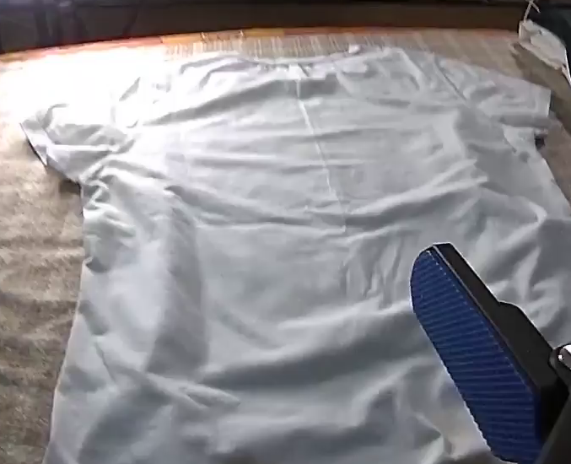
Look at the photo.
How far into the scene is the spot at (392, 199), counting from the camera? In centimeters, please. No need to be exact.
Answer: Approx. 41 cm
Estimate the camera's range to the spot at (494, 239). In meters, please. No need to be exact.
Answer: Approx. 0.37 m
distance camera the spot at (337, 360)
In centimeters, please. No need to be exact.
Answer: Approx. 31 cm
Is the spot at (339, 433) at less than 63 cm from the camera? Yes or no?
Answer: Yes
